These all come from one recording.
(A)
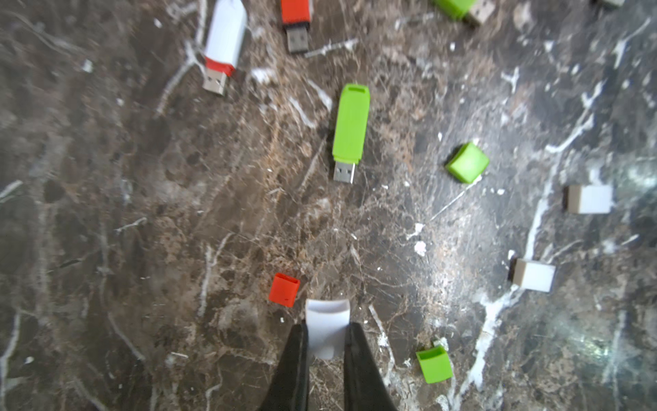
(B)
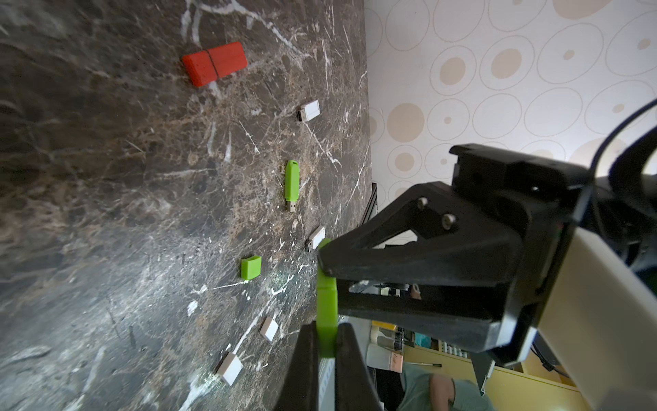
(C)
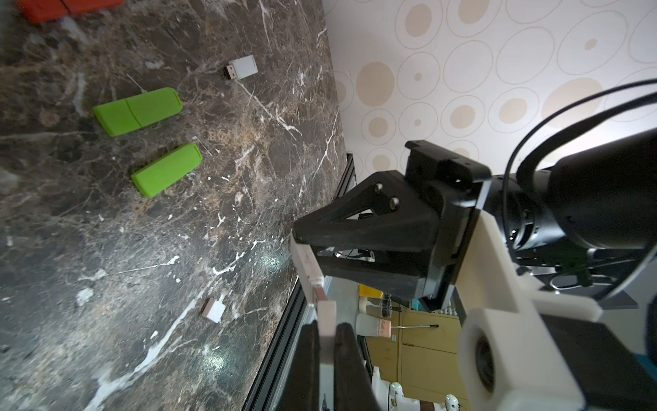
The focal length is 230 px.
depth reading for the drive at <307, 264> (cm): 13
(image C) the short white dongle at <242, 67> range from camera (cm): 26
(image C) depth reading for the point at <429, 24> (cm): 54
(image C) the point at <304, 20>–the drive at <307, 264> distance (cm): 46
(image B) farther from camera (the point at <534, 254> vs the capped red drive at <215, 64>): capped red drive at <215, 64>
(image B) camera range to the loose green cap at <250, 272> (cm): 21
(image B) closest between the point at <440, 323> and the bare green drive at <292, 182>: point at <440, 323>
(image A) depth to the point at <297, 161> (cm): 15
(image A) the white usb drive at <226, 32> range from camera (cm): 14
